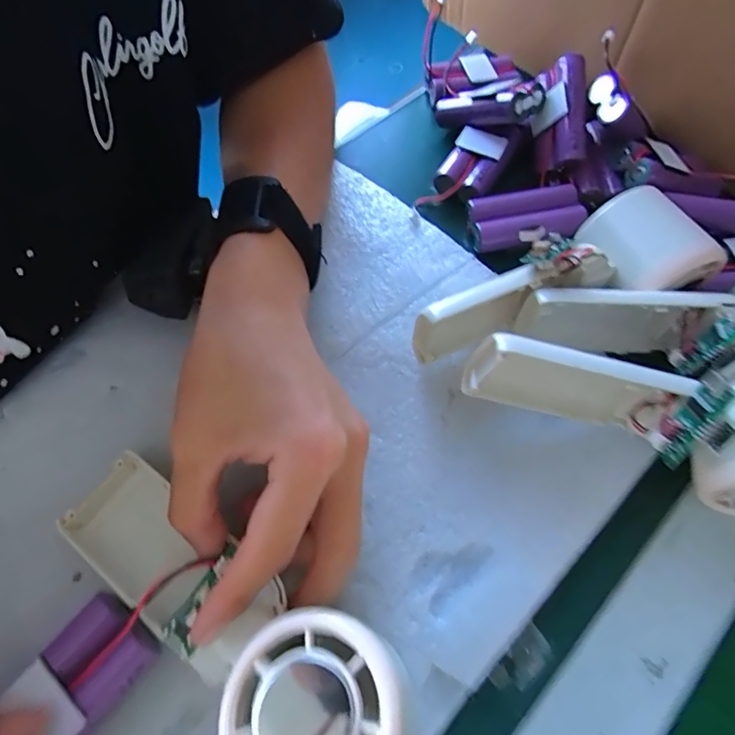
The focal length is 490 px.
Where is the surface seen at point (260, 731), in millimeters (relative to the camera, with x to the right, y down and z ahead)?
(-32, 108, 145)

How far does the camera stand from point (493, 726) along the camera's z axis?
7.78 inches

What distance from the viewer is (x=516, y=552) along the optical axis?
0.724 ft

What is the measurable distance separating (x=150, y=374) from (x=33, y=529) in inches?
3.39

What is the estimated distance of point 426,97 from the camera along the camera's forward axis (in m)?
0.371

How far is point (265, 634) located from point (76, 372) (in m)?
0.168

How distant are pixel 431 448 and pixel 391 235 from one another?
13.5cm

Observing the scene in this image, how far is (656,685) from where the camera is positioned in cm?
20.5

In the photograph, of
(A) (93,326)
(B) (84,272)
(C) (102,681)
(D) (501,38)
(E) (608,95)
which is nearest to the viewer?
(C) (102,681)

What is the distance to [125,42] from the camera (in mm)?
225

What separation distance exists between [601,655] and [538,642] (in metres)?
0.026

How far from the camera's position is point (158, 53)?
8.90 inches

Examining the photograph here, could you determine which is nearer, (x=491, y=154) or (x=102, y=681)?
(x=102, y=681)

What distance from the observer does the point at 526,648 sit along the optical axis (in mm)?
210

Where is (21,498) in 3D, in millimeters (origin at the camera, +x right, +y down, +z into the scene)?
(-158, 60, 222)

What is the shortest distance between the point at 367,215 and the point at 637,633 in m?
0.259

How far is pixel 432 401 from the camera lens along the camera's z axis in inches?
9.86

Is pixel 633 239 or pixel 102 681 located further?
pixel 633 239

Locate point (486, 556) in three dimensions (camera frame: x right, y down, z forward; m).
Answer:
(0.054, 0.085, 0.219)

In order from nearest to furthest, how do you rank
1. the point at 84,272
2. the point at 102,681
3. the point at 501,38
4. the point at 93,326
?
the point at 102,681, the point at 84,272, the point at 93,326, the point at 501,38

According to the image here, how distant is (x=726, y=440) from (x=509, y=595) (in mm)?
108

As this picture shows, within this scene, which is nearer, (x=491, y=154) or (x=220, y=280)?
(x=220, y=280)

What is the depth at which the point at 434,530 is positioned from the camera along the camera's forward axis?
0.223m
